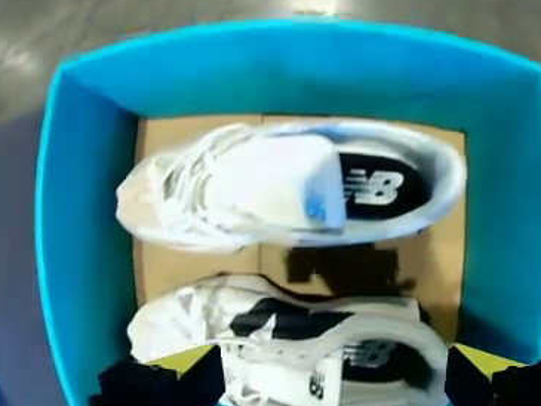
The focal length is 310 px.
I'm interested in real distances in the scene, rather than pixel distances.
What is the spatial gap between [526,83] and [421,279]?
0.212 meters

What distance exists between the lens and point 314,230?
193mm

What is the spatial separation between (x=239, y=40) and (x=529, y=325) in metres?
0.287

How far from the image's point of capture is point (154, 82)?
0.237 m

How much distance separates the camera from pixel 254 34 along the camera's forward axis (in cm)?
17.7

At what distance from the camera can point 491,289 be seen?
21.7 centimetres

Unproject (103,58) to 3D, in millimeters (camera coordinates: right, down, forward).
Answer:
(-129, -107, 190)

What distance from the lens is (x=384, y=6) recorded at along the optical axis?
1.101m

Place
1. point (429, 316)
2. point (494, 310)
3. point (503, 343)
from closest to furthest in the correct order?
point (503, 343) → point (494, 310) → point (429, 316)

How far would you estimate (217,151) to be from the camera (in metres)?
0.213

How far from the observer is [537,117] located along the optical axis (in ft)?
0.516

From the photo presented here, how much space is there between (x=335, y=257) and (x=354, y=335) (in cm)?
10.0

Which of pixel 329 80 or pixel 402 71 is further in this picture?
pixel 329 80

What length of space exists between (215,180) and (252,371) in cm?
13.8

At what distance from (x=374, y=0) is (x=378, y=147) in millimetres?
1260

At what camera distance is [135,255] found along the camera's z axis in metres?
0.317

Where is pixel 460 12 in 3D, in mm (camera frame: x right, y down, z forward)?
(807, -931, 1058)

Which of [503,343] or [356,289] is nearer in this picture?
[503,343]

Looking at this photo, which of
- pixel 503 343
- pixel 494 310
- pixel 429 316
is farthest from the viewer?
pixel 429 316

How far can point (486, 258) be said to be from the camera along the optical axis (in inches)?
9.09

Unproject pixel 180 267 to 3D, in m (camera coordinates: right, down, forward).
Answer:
(-0.095, 0.064, 0.309)

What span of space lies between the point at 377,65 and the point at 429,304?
0.771 ft

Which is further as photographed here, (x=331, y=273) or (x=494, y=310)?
(x=331, y=273)
